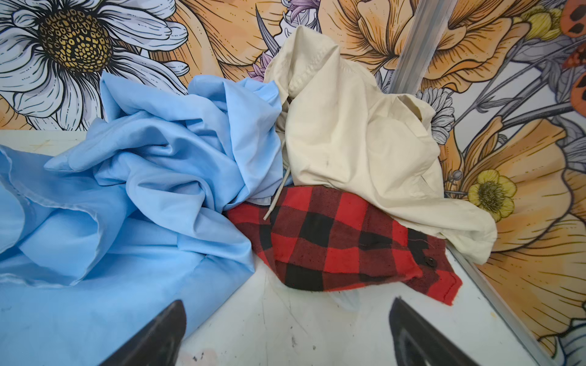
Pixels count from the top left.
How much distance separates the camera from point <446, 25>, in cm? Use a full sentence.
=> Point <446, 25> is at a depth of 33.6cm.
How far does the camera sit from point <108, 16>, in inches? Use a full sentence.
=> From the lens, point <108, 16> is about 12.1in away.
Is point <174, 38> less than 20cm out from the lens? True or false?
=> False
